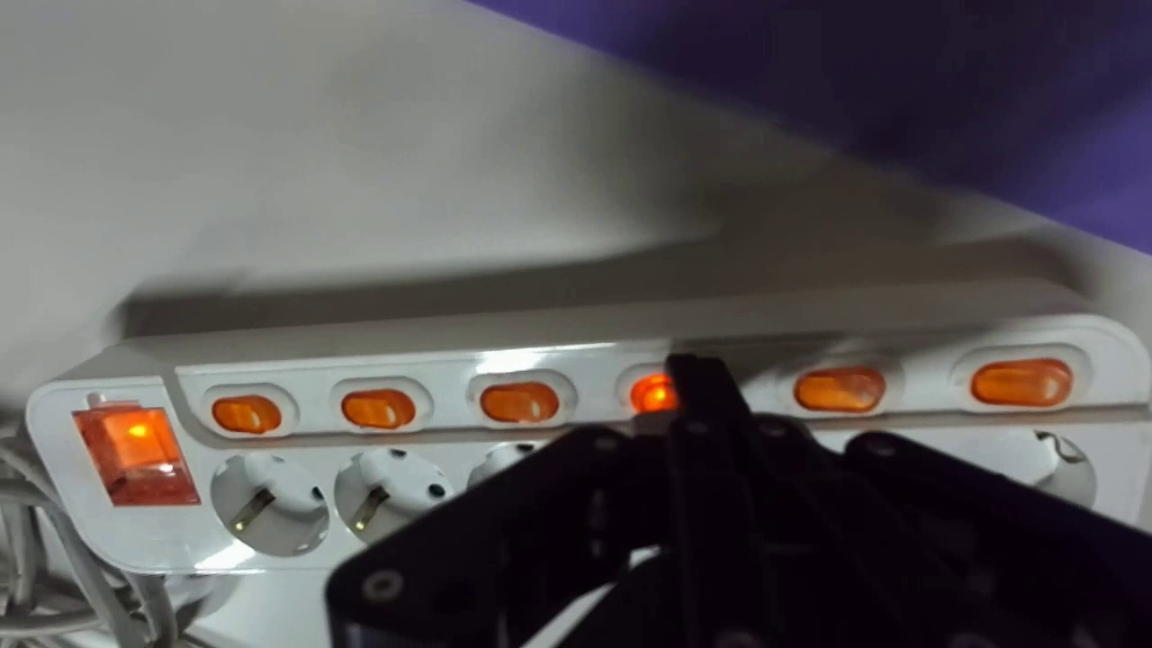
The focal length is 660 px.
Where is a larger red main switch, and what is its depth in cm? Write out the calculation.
Location: (140, 455)
Edge pixels: (114, 401), (155, 506)
Size in pixels = √((155 − 114)² + (506 − 401)²) = 113 px
Physical size ≈ 3.7 cm
Depth = focal length × physical size / size in pixels = 660 × 3.7 / 113 = 21.6 cm
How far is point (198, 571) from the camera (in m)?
0.220
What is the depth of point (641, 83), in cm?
18.0
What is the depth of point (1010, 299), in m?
0.167
